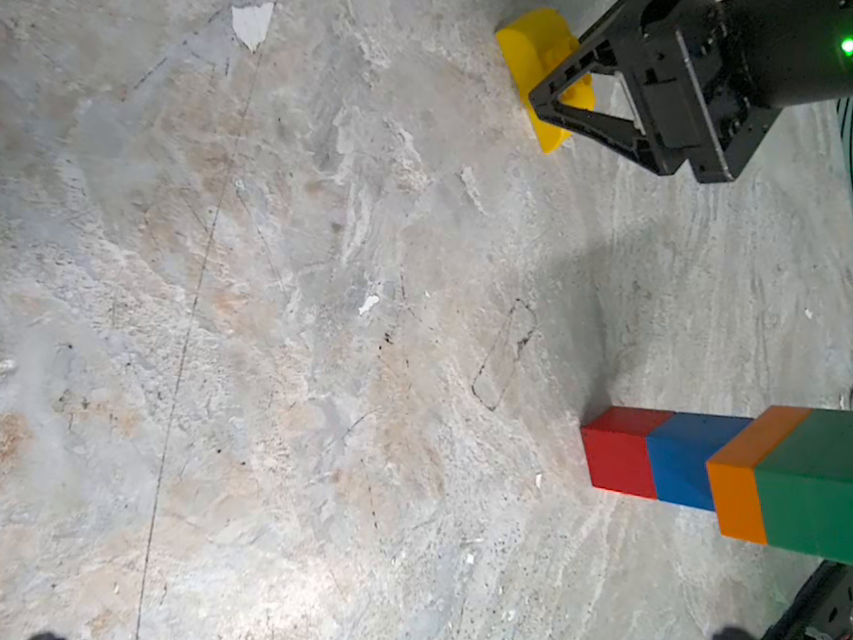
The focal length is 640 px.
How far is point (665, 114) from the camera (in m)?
0.249
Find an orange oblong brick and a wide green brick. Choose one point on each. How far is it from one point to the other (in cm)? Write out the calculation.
Orange oblong brick: pixel (731, 465), depth ≈ 26.4 cm
Wide green brick: pixel (850, 481), depth ≈ 23.1 cm
Difference in the image plane ≈ 2.6 cm
Depth difference = 26.4 - 23.1 = 3.3 cm
Straight-line distance = √(difference in the image plane² + depth difference²) = √(2.6² + 3.3²) = 4.2 cm
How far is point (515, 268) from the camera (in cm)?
32.3
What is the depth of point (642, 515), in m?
0.373
